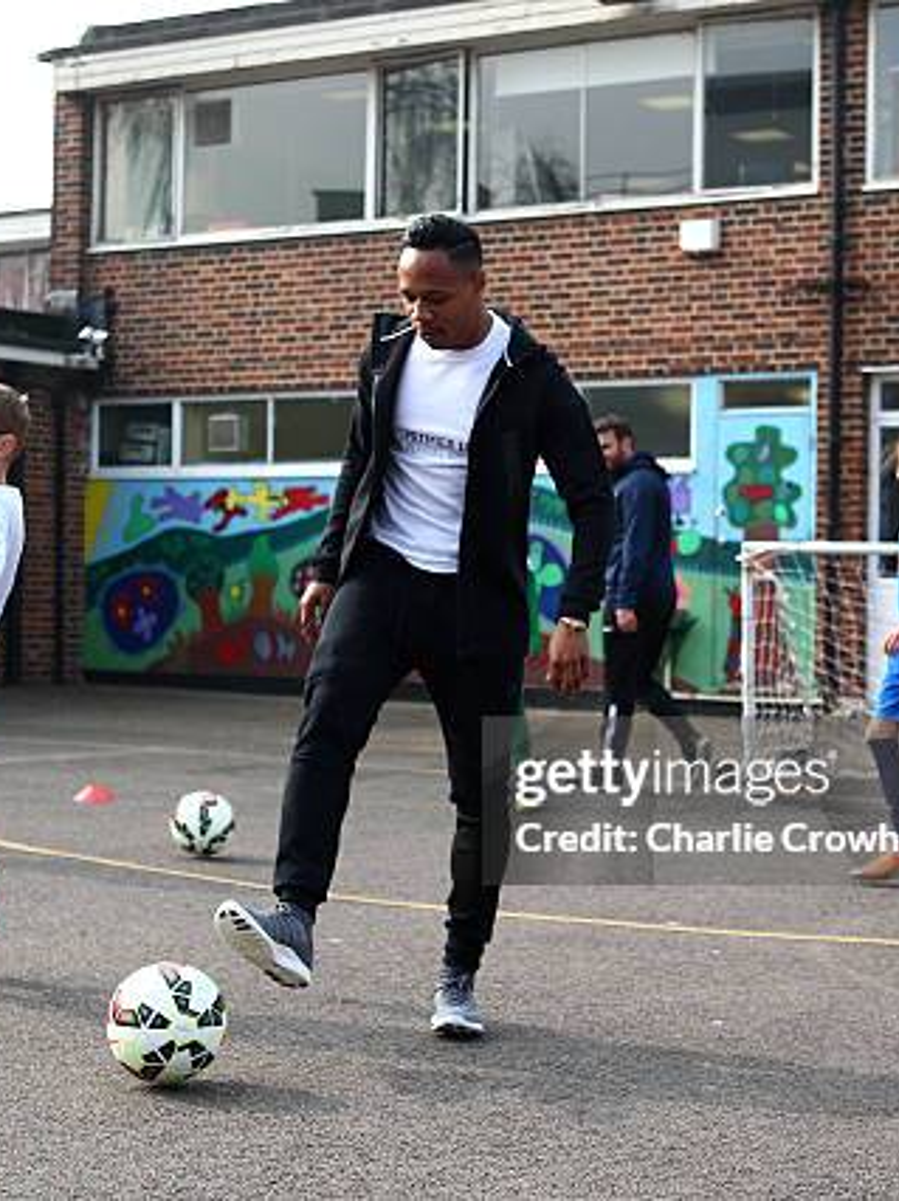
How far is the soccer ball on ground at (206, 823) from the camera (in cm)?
1003.9
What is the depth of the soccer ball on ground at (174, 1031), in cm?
545.3
